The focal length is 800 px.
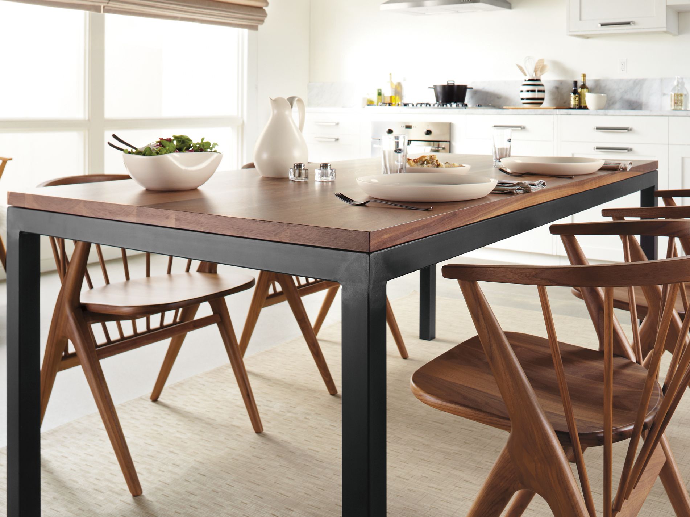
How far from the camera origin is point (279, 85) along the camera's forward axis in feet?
21.3

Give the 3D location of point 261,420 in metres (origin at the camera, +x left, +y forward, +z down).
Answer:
(0.27, 2.53, 0.52)

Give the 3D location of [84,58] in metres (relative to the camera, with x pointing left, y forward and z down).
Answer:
(1.61, 5.07, -1.24)

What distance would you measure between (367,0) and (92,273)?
318 centimetres

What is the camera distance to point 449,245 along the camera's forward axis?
1.44m

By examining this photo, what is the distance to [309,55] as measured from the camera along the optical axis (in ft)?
22.2

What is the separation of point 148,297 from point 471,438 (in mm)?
1039

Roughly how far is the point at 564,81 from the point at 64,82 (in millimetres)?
3299

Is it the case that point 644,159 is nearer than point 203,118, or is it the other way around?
point 644,159

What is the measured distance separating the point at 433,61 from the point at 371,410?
526 cm

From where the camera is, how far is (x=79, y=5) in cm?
482

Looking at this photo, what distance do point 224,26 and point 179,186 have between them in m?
4.50

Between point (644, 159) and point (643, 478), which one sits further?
point (644, 159)

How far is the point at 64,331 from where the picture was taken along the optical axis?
2.14 metres

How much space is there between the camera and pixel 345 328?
1230mm

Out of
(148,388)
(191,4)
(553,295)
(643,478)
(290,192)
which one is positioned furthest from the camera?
(191,4)

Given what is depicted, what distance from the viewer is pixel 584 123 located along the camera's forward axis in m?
4.87

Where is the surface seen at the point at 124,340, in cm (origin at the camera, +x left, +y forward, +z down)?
(58, 212, 22)

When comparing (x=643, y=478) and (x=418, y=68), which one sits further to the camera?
(x=418, y=68)

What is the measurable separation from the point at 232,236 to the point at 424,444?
1.19 metres

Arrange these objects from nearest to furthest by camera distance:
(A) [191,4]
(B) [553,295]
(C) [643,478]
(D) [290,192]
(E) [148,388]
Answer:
(C) [643,478], (D) [290,192], (E) [148,388], (B) [553,295], (A) [191,4]

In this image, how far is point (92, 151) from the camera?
5.15 m

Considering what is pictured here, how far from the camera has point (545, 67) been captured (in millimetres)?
5482
